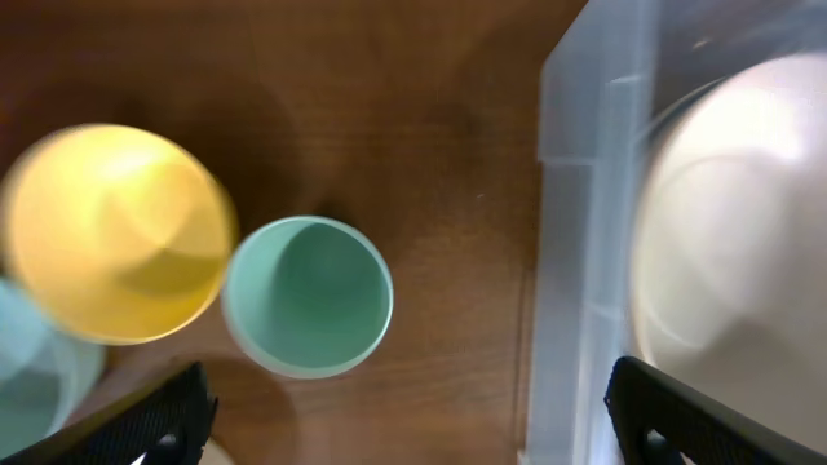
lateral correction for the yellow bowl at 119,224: left
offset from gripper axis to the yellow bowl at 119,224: left 19cm / down 4cm
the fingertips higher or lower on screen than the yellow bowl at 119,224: lower
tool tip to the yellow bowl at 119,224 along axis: 18cm
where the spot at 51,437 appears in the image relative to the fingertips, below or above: below
